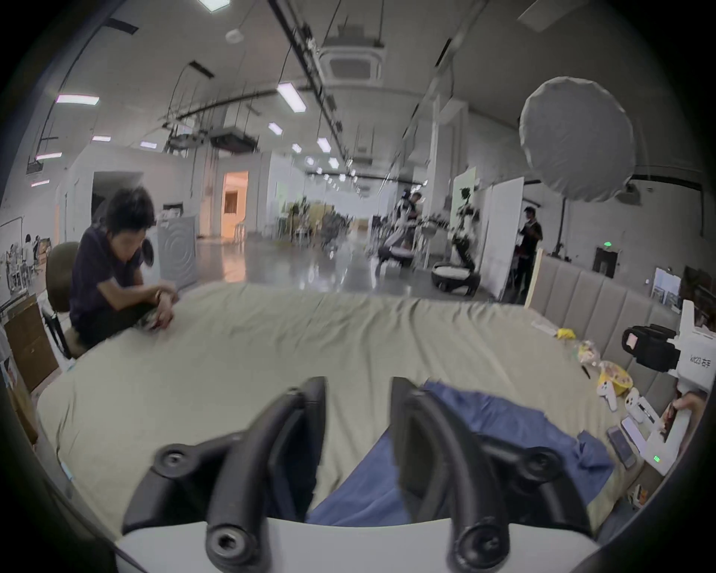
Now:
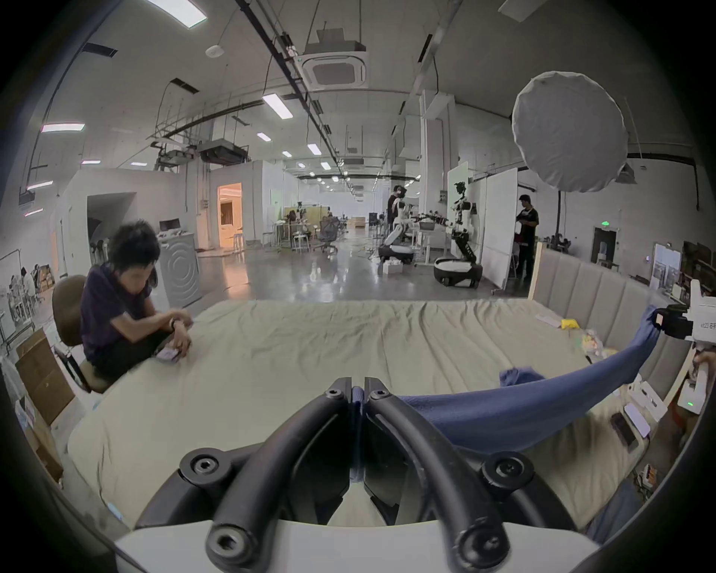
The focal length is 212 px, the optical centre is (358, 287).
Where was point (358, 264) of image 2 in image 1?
[357, 264]
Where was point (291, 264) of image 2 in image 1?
[290, 259]
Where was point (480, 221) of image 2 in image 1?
[482, 230]
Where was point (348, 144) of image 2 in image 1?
[358, 143]
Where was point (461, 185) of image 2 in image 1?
[466, 190]
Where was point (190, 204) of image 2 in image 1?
[195, 190]
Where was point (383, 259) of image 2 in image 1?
[381, 259]
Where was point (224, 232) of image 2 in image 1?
[226, 221]
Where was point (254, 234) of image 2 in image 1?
[256, 225]
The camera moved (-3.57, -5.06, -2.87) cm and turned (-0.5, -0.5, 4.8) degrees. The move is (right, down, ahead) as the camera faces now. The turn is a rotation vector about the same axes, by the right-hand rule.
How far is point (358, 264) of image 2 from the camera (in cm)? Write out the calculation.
In image 1: (357, 264)
Lens distortion: small
Without the rotation = (357, 264) rotated by (0.5, 0.5, -4.8) degrees = (357, 262)
Disparity in y = 262 − 264 = -2 px, too small to triangulate
Estimated depth ≈ 422.0 cm
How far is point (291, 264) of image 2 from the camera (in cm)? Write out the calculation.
In image 1: (290, 259)
Lens distortion: small
Without the rotation = (290, 259) rotated by (0.5, 0.5, -4.8) degrees = (290, 263)
Disparity in x = 290 − 291 = -1 px, too small to triangulate
Estimated depth ≈ 427.5 cm
